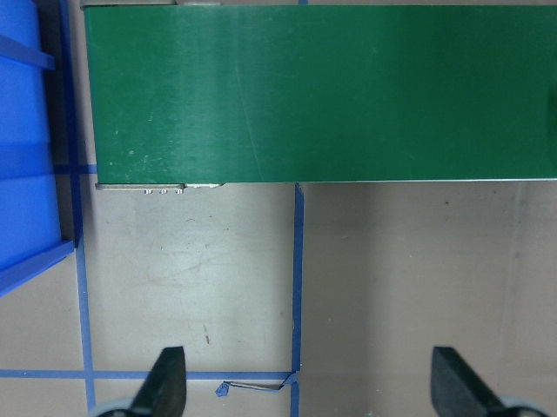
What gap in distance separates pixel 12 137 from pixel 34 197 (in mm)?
61

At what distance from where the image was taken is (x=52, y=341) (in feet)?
1.506

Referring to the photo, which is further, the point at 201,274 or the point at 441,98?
the point at 201,274

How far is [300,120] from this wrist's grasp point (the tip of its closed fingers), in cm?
24.0

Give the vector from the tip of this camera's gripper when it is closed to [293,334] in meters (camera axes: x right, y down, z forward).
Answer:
(0.002, 0.086, 0.302)

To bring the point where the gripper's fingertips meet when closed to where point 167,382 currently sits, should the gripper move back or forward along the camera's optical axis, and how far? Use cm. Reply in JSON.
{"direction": "back", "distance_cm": 3.7}

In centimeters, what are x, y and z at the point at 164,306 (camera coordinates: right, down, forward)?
(-13.1, 10.8, 45.4)

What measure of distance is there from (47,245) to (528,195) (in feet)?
1.667

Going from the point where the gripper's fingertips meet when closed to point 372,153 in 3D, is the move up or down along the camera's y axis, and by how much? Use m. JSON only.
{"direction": "up", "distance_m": 0.109}

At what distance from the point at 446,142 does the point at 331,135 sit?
4.11 inches

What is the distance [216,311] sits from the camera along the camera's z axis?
0.456 metres

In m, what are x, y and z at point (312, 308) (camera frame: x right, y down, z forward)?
(0.035, 0.112, 0.458)

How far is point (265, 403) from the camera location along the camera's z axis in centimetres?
47.6

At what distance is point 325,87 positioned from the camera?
35.4cm

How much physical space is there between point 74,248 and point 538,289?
1.708ft

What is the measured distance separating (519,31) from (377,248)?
0.243 meters

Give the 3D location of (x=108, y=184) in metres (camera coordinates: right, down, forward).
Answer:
(-0.154, -0.023, 0.361)

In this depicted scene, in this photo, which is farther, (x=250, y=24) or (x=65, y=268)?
(x=65, y=268)

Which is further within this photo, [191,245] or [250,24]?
[191,245]

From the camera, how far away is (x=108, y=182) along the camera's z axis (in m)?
0.361

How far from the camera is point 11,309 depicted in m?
0.452

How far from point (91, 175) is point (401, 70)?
1.071ft

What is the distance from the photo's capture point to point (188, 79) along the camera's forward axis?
0.350 meters

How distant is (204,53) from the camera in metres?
0.347

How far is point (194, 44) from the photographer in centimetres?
34.5
